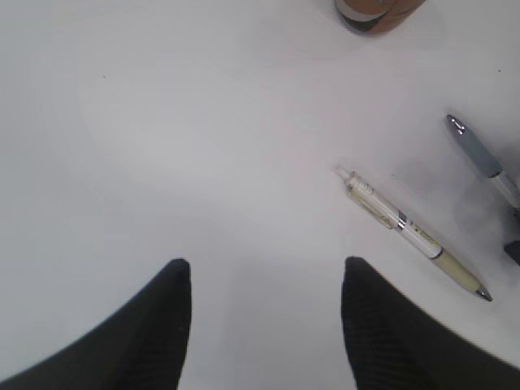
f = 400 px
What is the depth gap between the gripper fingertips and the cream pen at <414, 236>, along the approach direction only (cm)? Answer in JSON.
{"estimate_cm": 15.1}
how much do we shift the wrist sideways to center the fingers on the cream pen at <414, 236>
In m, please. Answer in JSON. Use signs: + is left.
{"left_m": -0.106}
